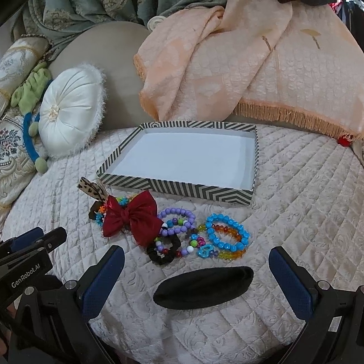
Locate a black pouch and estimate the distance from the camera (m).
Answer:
(203, 287), 0.152 m

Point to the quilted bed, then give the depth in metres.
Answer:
(304, 210), 0.237 metres

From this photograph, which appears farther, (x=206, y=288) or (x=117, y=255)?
(x=206, y=288)

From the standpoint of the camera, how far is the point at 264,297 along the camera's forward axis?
0.159 m

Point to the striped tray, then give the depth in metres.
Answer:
(125, 168), 0.403 metres

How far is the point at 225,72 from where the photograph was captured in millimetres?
396

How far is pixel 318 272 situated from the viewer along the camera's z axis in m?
0.159

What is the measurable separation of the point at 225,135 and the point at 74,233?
41.8 cm

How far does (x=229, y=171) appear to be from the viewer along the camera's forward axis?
1.088 feet

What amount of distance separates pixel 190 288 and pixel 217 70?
1.637ft

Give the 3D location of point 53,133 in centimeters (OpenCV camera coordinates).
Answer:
(-48.7, -19.6, 51.0)

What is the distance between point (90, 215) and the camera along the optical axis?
0.960 feet

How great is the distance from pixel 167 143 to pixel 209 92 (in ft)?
0.632

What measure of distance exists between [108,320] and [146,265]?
0.106m

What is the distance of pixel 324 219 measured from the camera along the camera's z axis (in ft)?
0.699

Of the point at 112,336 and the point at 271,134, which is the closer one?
the point at 112,336

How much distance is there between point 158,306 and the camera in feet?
0.583

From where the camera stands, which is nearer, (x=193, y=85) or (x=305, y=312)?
(x=305, y=312)

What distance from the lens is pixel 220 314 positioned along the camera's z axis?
157 millimetres

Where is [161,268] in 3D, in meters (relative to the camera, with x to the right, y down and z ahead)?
(-0.030, 0.118, 0.215)
